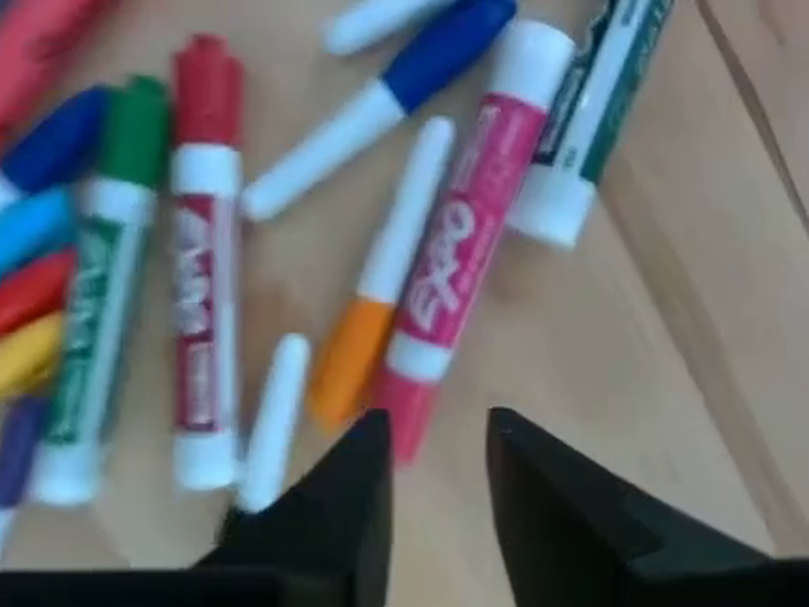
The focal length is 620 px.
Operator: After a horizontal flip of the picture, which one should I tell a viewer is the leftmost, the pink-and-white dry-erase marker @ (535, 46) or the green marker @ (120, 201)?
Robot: the pink-and-white dry-erase marker
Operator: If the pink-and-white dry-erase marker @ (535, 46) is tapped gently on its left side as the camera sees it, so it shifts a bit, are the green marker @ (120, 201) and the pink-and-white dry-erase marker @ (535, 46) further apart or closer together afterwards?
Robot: further apart
